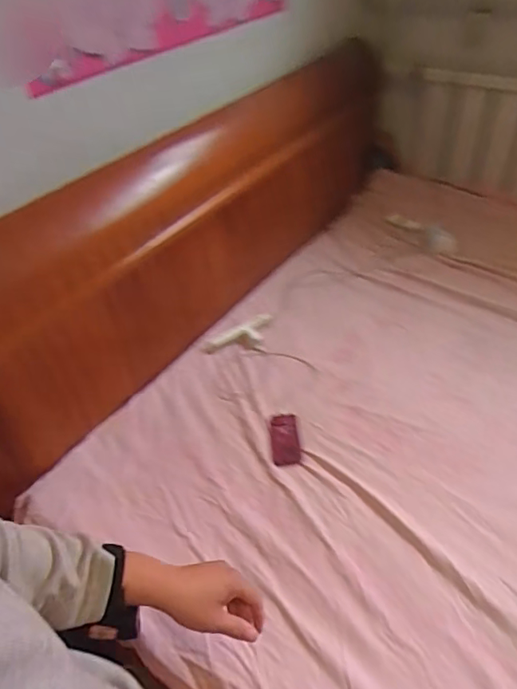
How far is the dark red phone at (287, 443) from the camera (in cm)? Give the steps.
Opposite edges: (281, 414), (288, 466)
Actual span across the line of sight ~ 13.2 cm
Apparent span = sqrt((288 - 281)**2 + (466 - 414)**2) = 52 px
Focal length ~ 510 px
Depth = focal length * actual span / apparent span = 510 * 13.2 / 52 = 129.5 cm
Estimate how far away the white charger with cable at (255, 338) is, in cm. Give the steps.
Opposite edges: (201, 350), (316, 368)
Actual span across the line of sight ~ 34.3 cm
Apparent span = sqrt((316 - 201)**2 + (368 - 350)**2) = 116 px
Depth = focal length * actual span / apparent span = 510 * 34.3 / 116 = 150.8 cm
